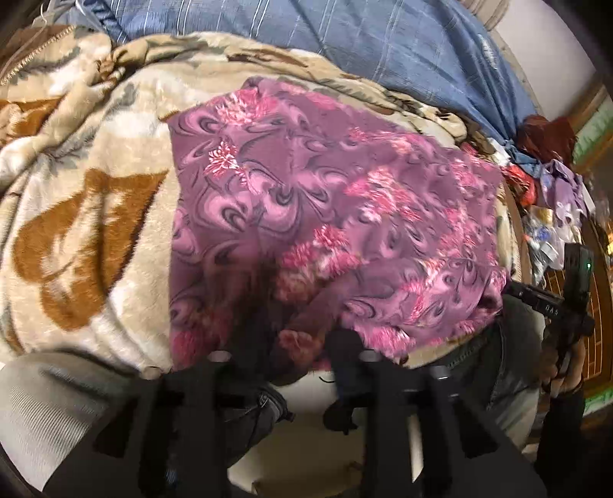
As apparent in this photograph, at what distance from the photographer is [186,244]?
142 millimetres

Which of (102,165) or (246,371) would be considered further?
(102,165)

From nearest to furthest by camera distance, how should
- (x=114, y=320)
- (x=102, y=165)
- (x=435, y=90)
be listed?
(x=114, y=320), (x=102, y=165), (x=435, y=90)

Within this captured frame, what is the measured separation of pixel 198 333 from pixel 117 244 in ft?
0.278

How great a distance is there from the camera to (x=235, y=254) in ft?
0.472

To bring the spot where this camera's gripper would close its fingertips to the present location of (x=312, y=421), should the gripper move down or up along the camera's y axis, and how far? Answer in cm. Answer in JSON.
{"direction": "down", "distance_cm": 41.1}

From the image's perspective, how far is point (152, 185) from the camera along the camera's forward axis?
156 millimetres

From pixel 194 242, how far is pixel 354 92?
0.398m

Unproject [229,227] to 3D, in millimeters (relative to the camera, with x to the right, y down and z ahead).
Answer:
(-41, -15, 144)

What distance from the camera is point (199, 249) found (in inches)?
5.59

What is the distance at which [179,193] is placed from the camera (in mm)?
163

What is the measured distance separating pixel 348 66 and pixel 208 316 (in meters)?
0.540

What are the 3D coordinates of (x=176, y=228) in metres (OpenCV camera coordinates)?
(-0.082, -0.016, 0.147)

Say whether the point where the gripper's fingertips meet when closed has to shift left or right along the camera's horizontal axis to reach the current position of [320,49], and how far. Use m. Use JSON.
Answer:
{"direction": "right", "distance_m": 0.051}

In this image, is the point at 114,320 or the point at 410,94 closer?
the point at 114,320

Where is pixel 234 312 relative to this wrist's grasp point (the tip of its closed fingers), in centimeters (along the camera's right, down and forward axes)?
(-3.9, 0.4, 1.3)

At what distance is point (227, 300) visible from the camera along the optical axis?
142 mm

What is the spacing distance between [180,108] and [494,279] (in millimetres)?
423

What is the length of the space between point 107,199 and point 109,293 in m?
0.071

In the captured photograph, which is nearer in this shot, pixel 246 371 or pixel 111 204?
pixel 246 371

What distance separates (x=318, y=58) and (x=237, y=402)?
0.527m

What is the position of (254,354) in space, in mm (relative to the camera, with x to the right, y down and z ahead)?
(-16, 42, 88)

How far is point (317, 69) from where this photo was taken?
343mm

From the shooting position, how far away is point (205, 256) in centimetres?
14.2

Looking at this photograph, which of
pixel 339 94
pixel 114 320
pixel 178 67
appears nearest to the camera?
pixel 114 320

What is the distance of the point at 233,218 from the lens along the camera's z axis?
144 mm

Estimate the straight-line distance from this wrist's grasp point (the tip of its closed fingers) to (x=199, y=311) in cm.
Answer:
6.0
